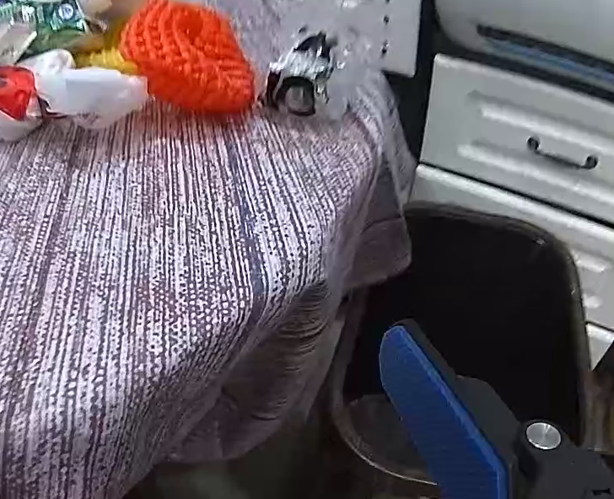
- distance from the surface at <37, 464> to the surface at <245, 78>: 21.8 centimeters
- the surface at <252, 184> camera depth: 23.7 centimeters
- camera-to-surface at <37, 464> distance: 13.3 centimeters
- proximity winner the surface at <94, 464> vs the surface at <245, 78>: the surface at <94, 464>
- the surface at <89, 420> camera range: 14.3 centimeters
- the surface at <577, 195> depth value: 69.2 centimeters
